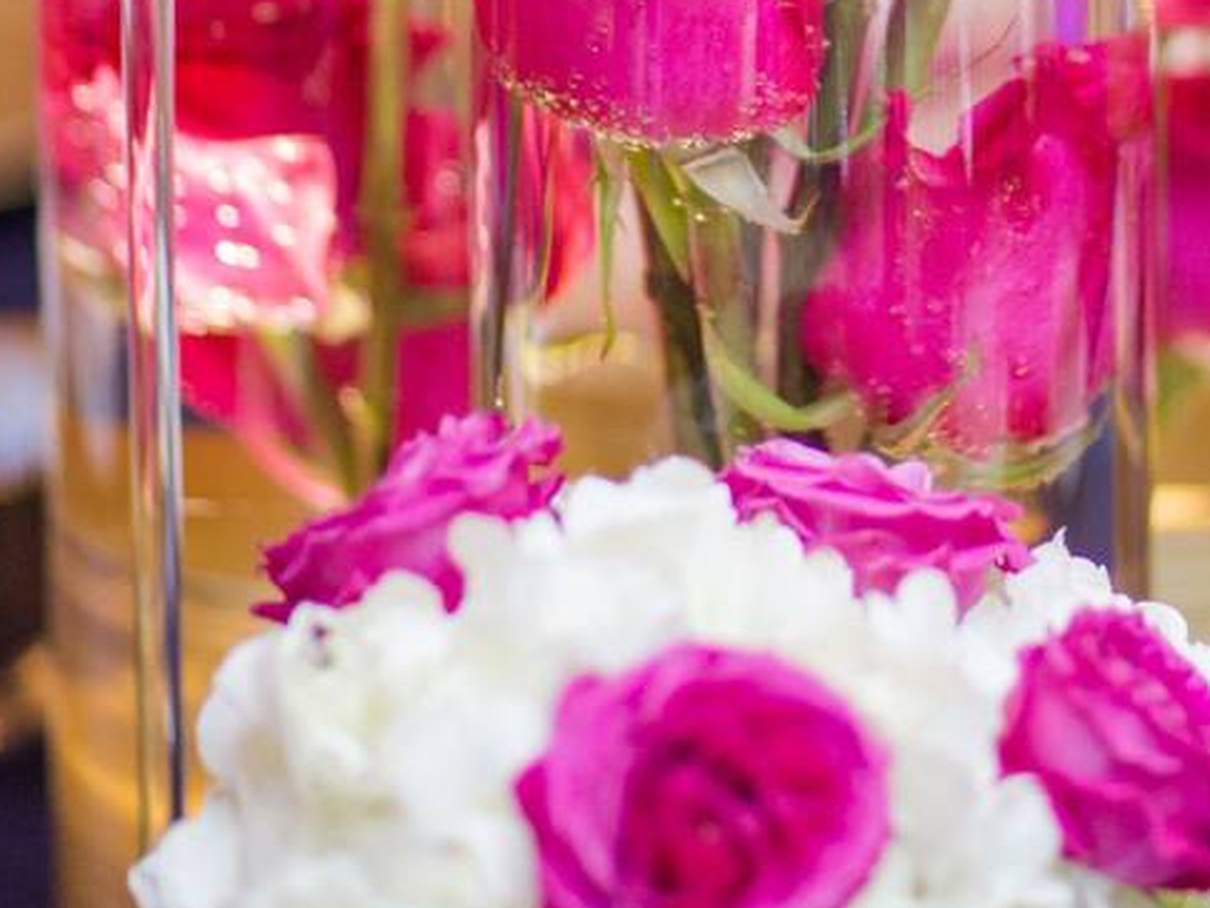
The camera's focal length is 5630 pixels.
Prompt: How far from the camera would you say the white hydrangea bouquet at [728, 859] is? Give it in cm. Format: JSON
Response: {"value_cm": 83.5}

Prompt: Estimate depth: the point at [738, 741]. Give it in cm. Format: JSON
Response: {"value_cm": 83.7}

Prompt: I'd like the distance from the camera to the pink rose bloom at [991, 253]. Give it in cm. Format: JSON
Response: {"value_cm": 99.5}

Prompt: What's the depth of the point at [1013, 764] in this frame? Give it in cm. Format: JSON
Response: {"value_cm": 87.0}

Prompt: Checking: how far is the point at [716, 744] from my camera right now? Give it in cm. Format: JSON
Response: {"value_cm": 83.8}

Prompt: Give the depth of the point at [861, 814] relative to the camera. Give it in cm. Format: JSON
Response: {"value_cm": 83.9}

